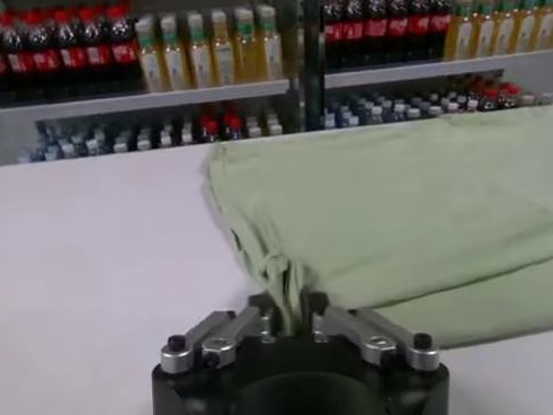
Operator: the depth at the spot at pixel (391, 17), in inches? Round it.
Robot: 44
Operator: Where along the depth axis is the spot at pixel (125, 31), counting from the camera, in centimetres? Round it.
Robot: 101
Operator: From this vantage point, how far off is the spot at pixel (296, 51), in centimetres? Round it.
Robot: 107
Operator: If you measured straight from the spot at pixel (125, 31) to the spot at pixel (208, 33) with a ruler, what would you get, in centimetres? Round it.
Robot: 23
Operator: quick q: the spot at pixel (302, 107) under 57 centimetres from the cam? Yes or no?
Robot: No.
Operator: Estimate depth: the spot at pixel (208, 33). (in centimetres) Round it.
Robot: 108
